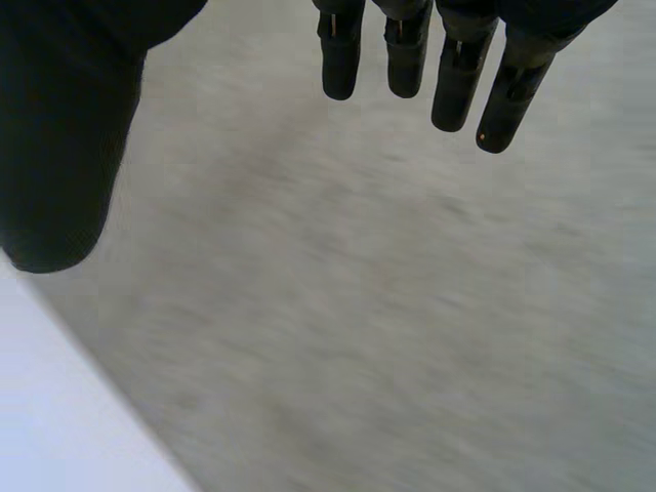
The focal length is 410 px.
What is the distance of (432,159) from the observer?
2.162 ft

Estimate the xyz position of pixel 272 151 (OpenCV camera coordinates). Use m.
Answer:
(-0.090, -0.157, 0.693)

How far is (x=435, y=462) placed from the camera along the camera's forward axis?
0.550 metres

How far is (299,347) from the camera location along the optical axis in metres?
0.607

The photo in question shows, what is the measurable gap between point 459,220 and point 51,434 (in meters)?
0.599

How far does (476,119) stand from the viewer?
2.200 feet

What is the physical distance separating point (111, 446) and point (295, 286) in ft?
1.047

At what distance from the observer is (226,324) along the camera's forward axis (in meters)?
0.628

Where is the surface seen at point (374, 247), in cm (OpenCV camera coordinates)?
(7.8, 0.8, 63.3)

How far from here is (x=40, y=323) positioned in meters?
0.607

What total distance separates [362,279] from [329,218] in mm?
111

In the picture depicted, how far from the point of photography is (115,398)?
1.970ft

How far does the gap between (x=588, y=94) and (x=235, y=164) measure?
0.601 meters

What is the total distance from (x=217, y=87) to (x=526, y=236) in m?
0.586

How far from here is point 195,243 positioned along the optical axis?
0.666m

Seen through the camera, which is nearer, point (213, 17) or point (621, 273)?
point (621, 273)

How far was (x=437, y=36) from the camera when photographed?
28.23 inches

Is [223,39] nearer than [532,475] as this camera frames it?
No

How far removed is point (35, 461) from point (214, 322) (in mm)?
276

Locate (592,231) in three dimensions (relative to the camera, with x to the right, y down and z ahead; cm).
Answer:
(40.6, -1.7, 60.5)

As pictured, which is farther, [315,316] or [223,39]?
[223,39]
